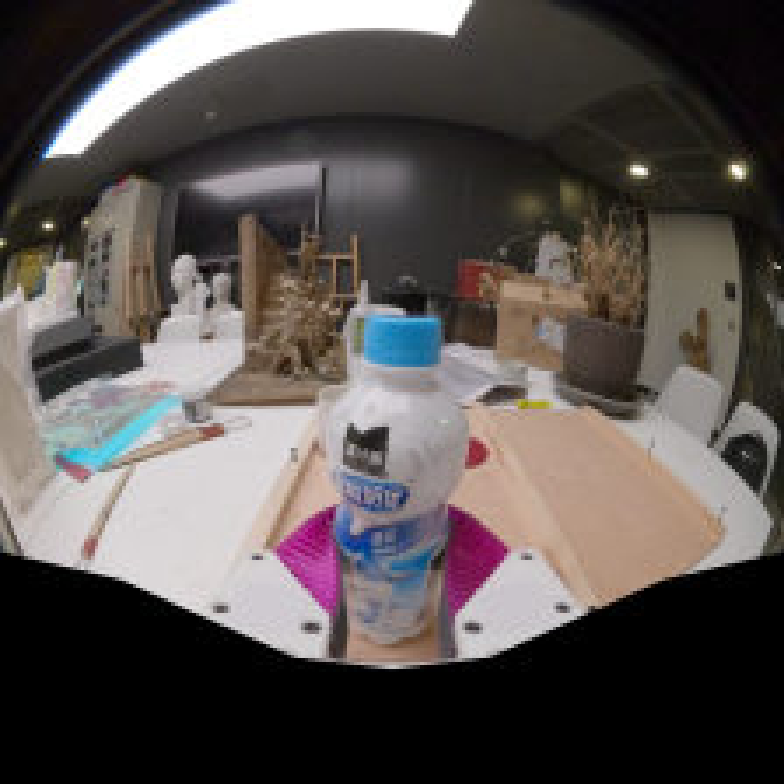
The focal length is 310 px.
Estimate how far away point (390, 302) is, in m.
2.443
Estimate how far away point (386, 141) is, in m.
2.057
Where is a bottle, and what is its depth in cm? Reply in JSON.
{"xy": [400, 474], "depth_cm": 9.0}
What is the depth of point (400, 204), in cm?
226.4
